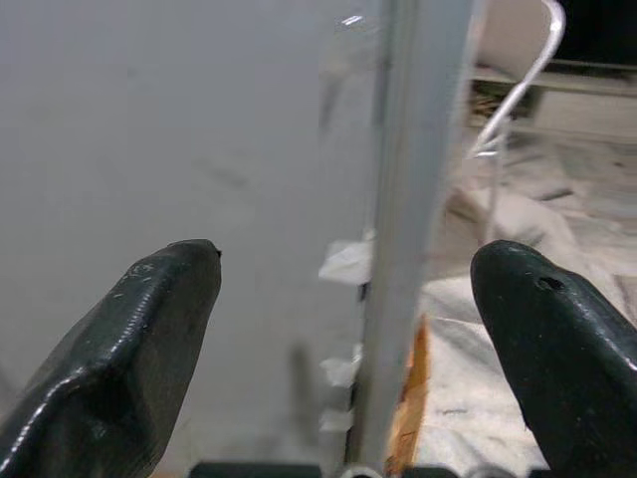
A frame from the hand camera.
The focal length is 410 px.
> I want to know how far point (268, 431) is from the camera. Use cm.
Estimated at 44.5 centimeters.
> Quick check: how far is point (147, 460) from point (172, 376)? Use cm.
About 1.3 centimeters, straight-line.
> Which has the lower depth value, point (172, 376) or point (189, 103)?
That would be point (172, 376).
